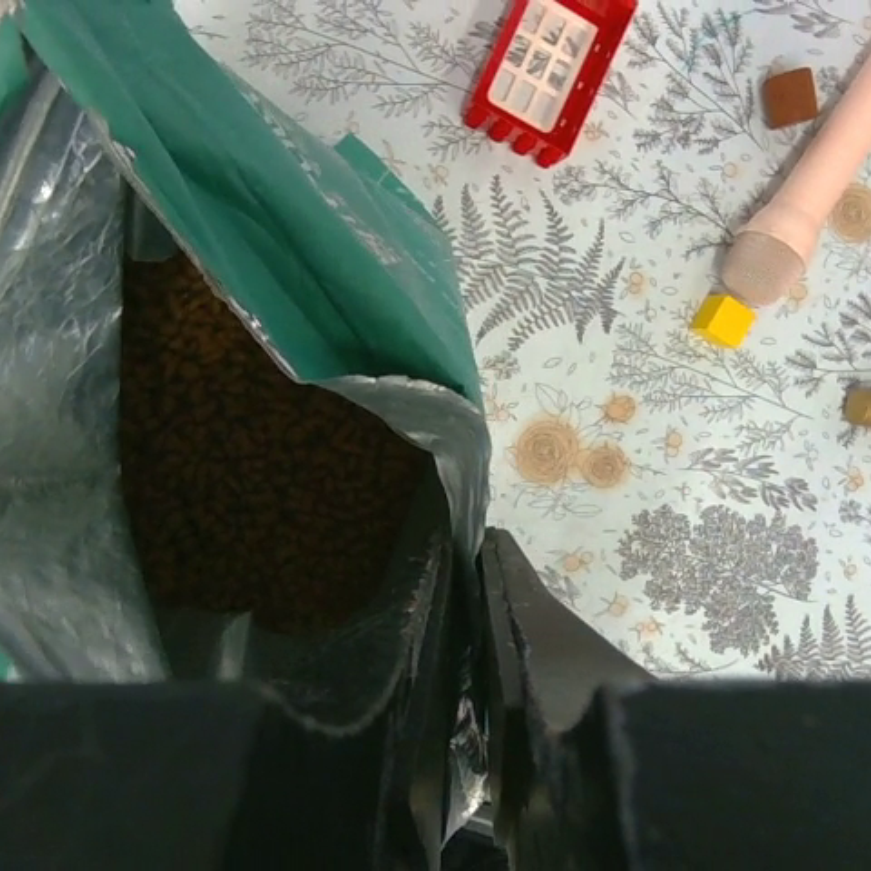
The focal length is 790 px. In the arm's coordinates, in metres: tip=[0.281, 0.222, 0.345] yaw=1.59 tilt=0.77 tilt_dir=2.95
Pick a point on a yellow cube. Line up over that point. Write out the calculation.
Yellow cube: at (723, 318)
Where the gripper would land: (363, 404)
Error right in the picture ≈ 0.224 m
Error up in the picture ≈ 0.051 m
Picture right, in the arm's axes = (cos(yaw), sin(yaw)) = (cos(1.59), sin(1.59)) = (-0.019, 1.000)
Picture up, in the arm's axes = (-sin(yaw), cos(yaw)) = (-1.000, -0.019)
Move = error right * picture right + error up * picture up = 0.224 * (-0.019, 1.000) + 0.051 * (-1.000, -0.019) = (-0.055, 0.223) m
Target = tip + move = (0.281, 0.222) + (-0.055, 0.223) = (0.226, 0.445) m
Length of the move = sqrt((-0.055)^2 + 0.223^2) = 0.230 m
Lined up already (within 0.02 m)? 0.230 >= 0.02, so no
